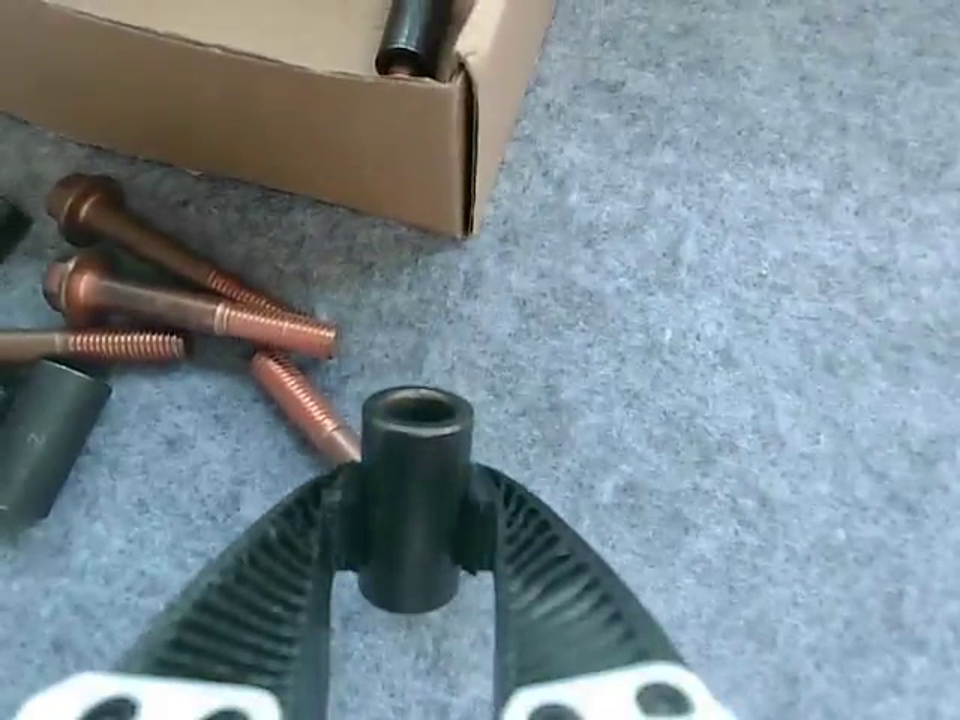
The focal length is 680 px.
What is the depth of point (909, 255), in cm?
18.5
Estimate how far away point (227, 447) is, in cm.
16.6
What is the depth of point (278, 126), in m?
0.15
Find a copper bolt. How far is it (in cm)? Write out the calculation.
Position in the image: (81, 288)
Opposite edges: (45, 279), (302, 319)
Size in the image = sqrt((302 - 45)**2 + (319 - 279)**2) = 260 px
Real size ~ 6.1 cm
Depth = focal length * real size / size in the image = 680 * 6.1 / 260 = 16.0 cm
